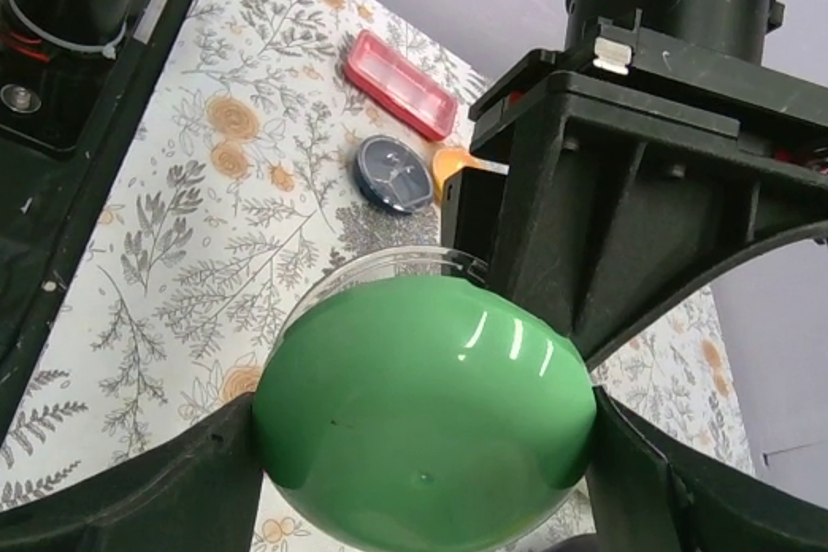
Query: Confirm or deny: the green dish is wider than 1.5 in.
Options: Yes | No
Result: Yes
